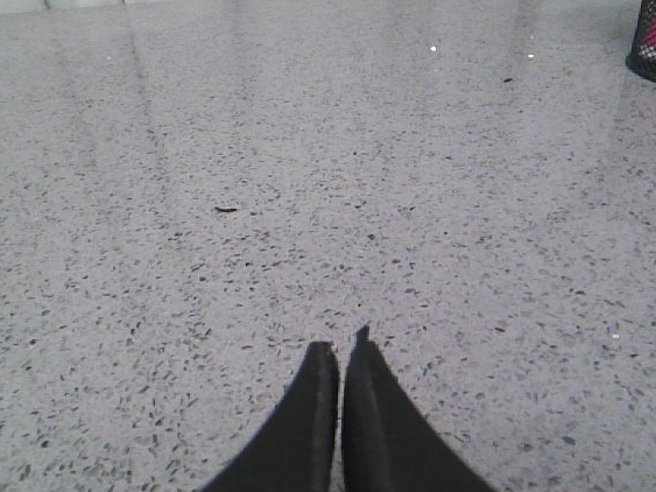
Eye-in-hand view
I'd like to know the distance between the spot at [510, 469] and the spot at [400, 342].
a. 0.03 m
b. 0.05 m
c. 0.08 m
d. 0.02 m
b
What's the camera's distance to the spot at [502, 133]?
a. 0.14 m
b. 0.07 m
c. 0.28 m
c
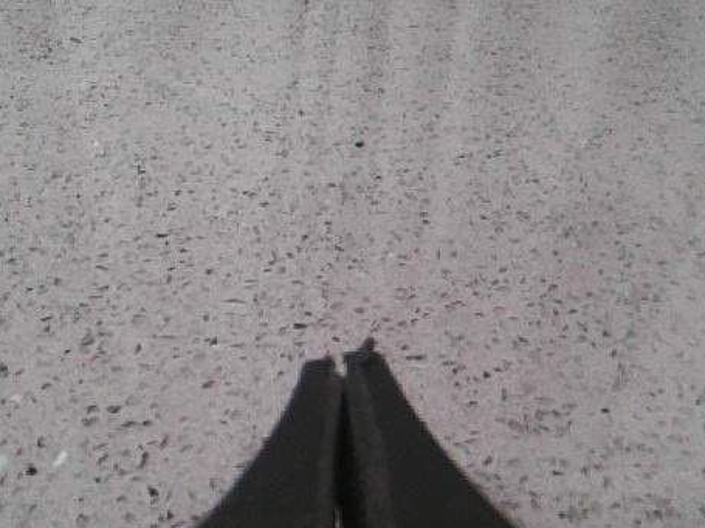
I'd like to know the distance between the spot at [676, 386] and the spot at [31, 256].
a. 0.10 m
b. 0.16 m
b
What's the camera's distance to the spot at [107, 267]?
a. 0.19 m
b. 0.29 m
a
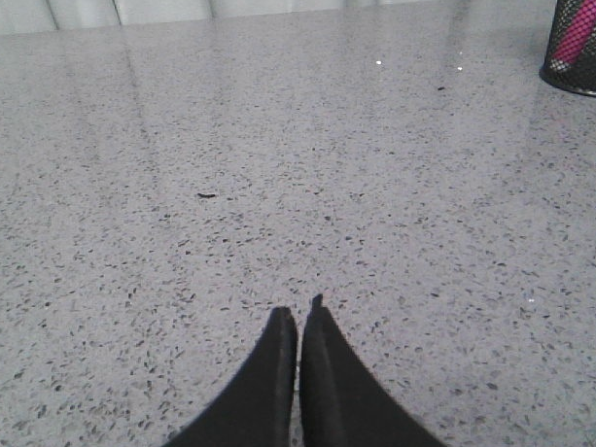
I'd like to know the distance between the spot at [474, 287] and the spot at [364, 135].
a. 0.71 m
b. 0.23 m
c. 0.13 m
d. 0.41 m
c
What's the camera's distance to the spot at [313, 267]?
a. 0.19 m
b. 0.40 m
a
